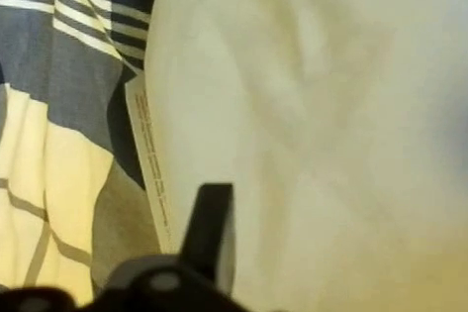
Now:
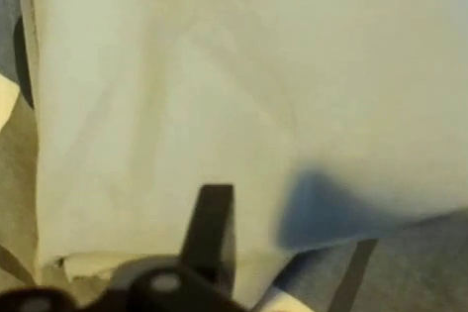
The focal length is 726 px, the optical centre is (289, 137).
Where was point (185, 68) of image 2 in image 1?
[303, 197]
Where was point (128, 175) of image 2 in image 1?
[259, 276]
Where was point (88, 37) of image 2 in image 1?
[212, 159]
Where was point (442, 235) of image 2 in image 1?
out of view
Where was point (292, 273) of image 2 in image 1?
out of view
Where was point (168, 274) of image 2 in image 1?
on the gripper
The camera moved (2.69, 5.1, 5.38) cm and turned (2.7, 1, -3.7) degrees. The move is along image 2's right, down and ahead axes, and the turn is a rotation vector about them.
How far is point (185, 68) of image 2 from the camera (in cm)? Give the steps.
Match in image 1: (303, 197)
Lens distortion: small
Corrected for the turn = (303, 197) rotated by (-2.7, -1, 3.7) degrees = (285, 232)
Parallax in y = 232 - 68 = 164 px
Pixels from centre = 232 - 137 = 95 px
Depth = (focal length * move down - pixels from centre * move ahead) / parallax = (726 * 5.1 - 95 * 5.38) / 164 = (3702.6 - 511.1) / 164 = 3191.5 / 164 = 19.5 cm
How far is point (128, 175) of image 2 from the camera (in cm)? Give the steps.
Match in image 1: (259, 276)
Lens distortion: small
Corrected for the turn = (259, 276) rotated by (-2.7, -1, 3.7) degrees = (236, 309)
Parallax in y = 309 - 175 = 134 px
Pixels from centre = 309 - 137 = 172 px
Depth = (focal length * move down - pixels from centre * move ahead) / parallax = (726 * 5.1 - 172 * 5.38) / 134 = (3702.6 - 925.36) / 134 = 2777.24 / 134 = 20.7 cm
